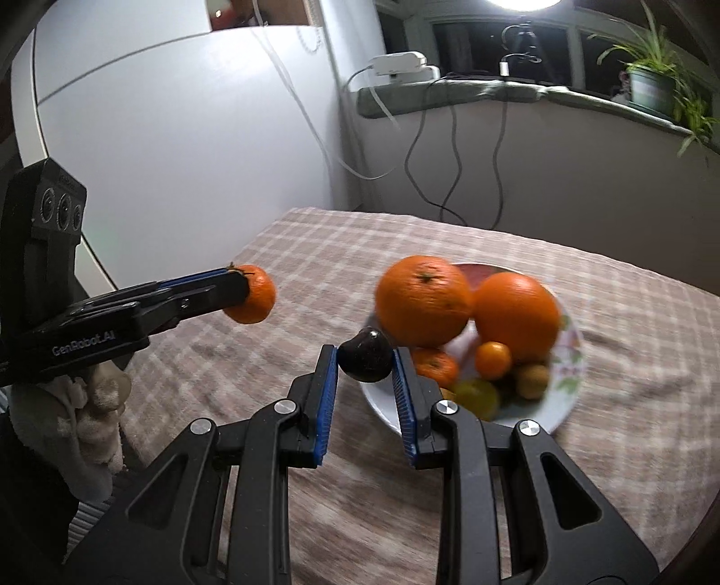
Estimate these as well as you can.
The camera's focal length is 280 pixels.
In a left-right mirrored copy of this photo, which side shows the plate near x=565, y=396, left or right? left
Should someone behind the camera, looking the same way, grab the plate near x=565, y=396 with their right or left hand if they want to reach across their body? left
